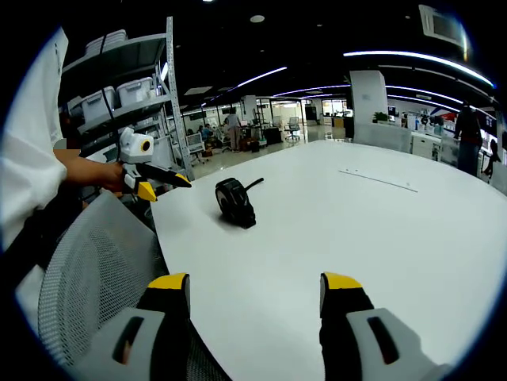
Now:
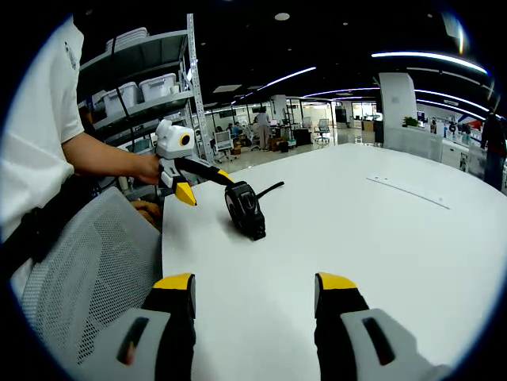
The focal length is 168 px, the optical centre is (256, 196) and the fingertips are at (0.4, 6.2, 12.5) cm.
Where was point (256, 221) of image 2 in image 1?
[246, 211]
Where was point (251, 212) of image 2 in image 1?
[242, 204]
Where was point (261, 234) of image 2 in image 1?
[252, 223]
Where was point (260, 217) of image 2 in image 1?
[249, 208]
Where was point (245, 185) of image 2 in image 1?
[235, 181]
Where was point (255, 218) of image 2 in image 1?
[245, 209]
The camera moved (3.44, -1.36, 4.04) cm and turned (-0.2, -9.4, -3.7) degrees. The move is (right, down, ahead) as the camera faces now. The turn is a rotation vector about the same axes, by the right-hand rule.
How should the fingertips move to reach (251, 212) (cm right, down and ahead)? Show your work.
Same point in image 1: (242, 204)
Lens distortion: small
Corrected for the turn = (242, 204) rotated by (0.2, 9.4, 3.7) degrees = (269, 203)
Disparity in x = 269 − 251 = 18 px
Pixels from centre = 269 − 256 = 13 px
Depth = (focal length × move right − pixels from centre × move ahead) / disparity = (168 × 3.44 − 13 × 4.04) / 18 = (577.92 − 52.52) / 18 = 525.4 / 18 = 29.2 cm
Right of the camera = (x − centre x) × depth / focal length = (251 − 256) × 29.2 / 168 = -0.9 cm
Down from the camera = (y − centre y) × depth / focal length = (212 − 196) × 29.2 / 168 = 2.8 cm
Offset = (right, down, depth) − fingertips = (-0.9, 2.8, 29.2) − (0.4, 6.2, 12.5) = (-1.3, -3.4, 16.7) cm
Between the fingers? no
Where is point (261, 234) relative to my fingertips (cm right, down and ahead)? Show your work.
Same point in image 1: (252, 223)
Lens distortion: small
Corrected for the turn = (252, 223) rotated by (0.2, 9.4, 3.7) degrees = (278, 223)
Disparity in x = 278 − 261 = 17 px
Pixels from centre = 278 − 256 = 22 px
Depth = (focal length × move right − pixels from centre × move ahead) / disparity = (168 × 3.44 − 22 × 4.04) / 17 = (577.92 − 88.88) / 17 = 489.04 / 17 = 28.8 cm
Right of the camera ≈ 1.0 cm
Down from the camera ≈ 6.8 cm
Offset = (right, down, depth) − fingertips = (1.0, 6.8, 28.8) − (0.4, 6.2, 12.5) = (0.6, 0.6, 16.3) cm
Between the fingers? no
